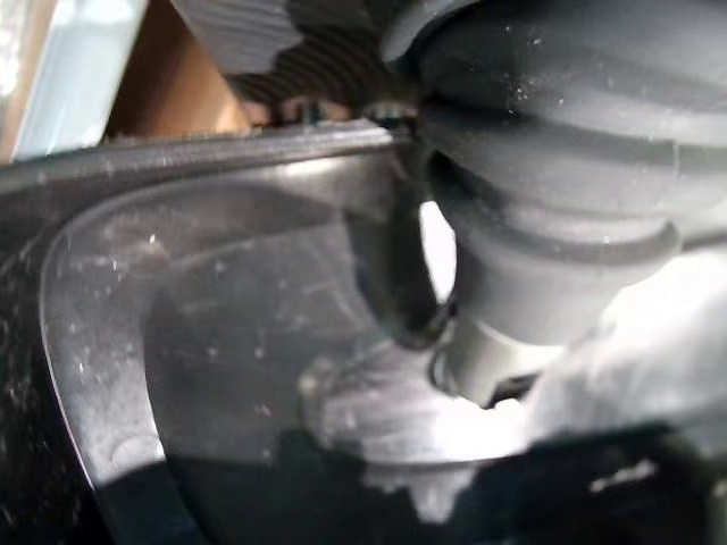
Between the surface at column 293, row 418 and the surface at column 225, row 177, the one that lies farther from the camera is the surface at column 293, row 418.
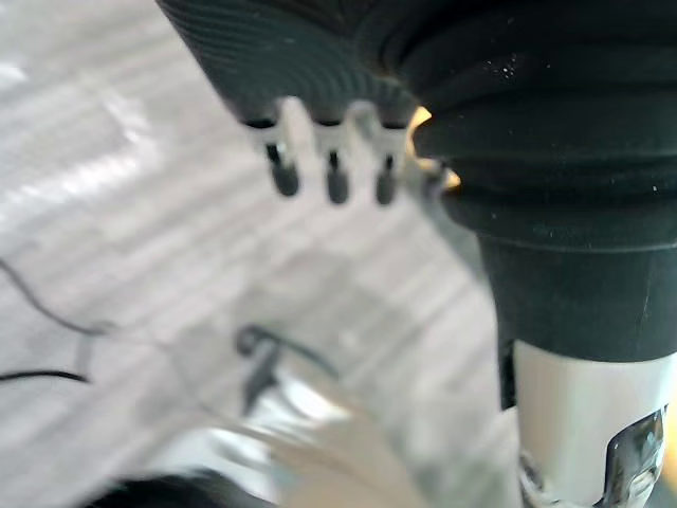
Between the surface at column 88, row 410 and the surface at column 379, row 102, the one that lies farther from the camera is the surface at column 88, row 410.
